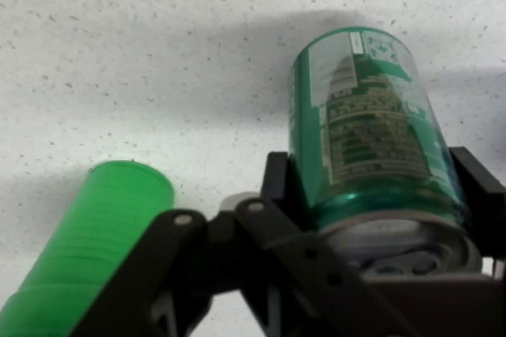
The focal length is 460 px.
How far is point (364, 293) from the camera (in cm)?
8.3
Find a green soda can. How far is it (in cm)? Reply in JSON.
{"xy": [369, 150], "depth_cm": 12.9}
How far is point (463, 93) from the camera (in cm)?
23.7
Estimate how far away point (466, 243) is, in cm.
12.2
